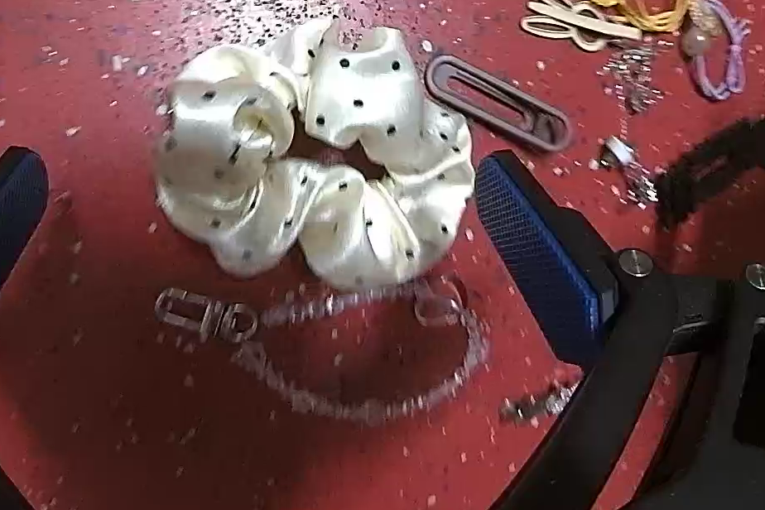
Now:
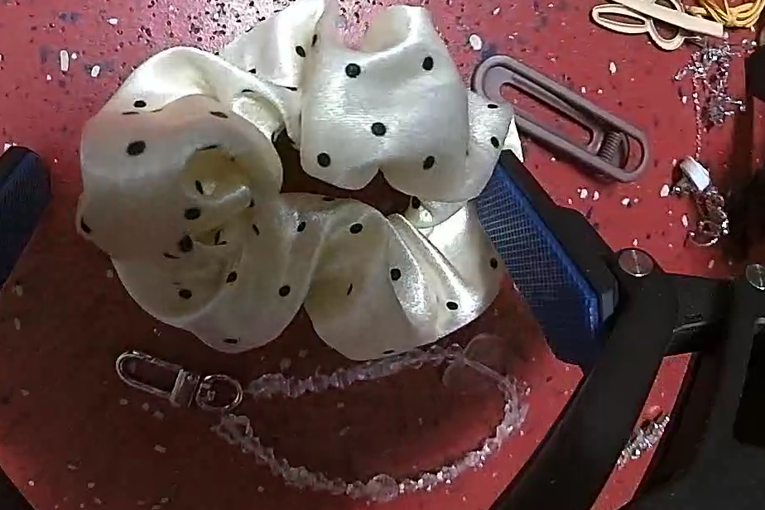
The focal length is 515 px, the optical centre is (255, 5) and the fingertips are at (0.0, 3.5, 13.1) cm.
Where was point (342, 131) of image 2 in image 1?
[334, 103]
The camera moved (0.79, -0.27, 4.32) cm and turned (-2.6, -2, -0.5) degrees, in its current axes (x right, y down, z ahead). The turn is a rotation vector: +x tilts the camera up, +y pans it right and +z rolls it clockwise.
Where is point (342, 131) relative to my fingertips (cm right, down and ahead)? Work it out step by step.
In image 1: (334, 103)
Lens distortion: small
Without the rotation = (334, 103) rotated by (2.6, 2, 0.5) degrees = (351, 80)
Parallax in y = 80 − 131 = -51 px
Pixels from centre = 80 − 5 = 75 px
Depth = (focal length × move down − pixels from centre × move ahead) / parallax = (515 × (-0.27) − 75 × 4.32) / (-51) = (-139.05 − 324) / (-51) = -463.05 / (-51) = 9.1 cm
Right of the camera = (x − centre x) × depth / focal length = (342 − 255) × 9.1 / 515 = 1.5 cm
Down from the camera = (y − centre y) × depth / focal length = (131 − 5) × 9.1 / 515 = 2.2 cm
Offset = (right, down, depth) − fingertips = (1.5, 2.2, 9.1) − (0.0, 3.5, 13.1) = (1.5, -1.3, -4.0) cm
If I closed now, would that point be between the fingertips? no
